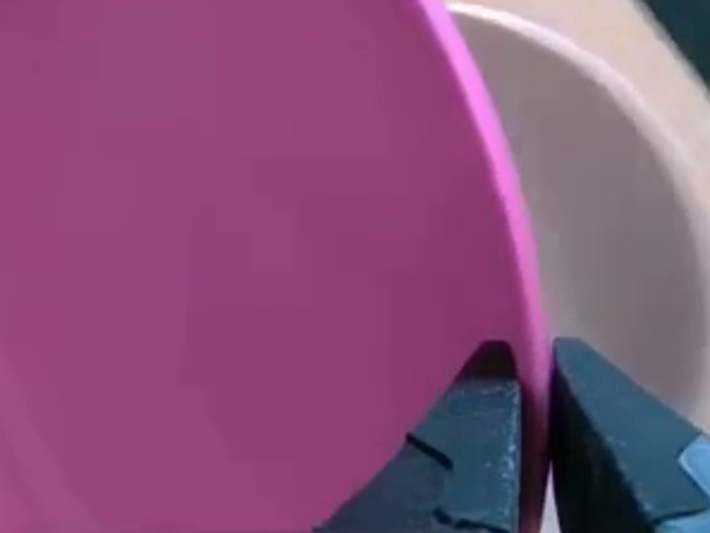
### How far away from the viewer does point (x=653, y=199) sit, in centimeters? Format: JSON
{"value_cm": 21.3}

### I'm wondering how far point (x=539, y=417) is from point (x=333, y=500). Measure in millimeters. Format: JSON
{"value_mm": 69}

